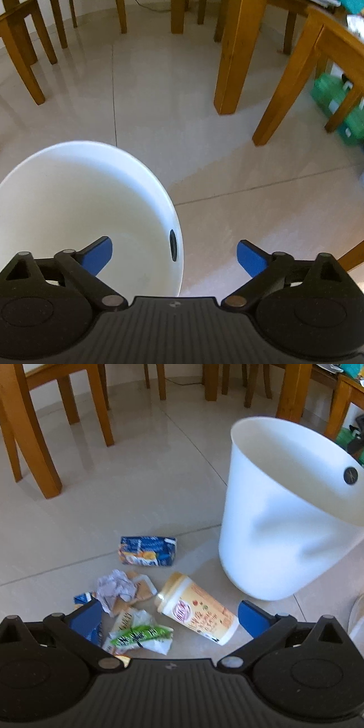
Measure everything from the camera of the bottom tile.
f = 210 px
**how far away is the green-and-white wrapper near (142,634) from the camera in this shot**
Approx. 29.6 centimetres

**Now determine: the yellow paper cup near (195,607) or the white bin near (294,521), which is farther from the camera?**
The yellow paper cup

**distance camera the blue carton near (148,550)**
Approx. 37.2 centimetres

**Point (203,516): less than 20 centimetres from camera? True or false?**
False

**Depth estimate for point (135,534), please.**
Approx. 43.3 centimetres

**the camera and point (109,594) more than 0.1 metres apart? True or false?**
True

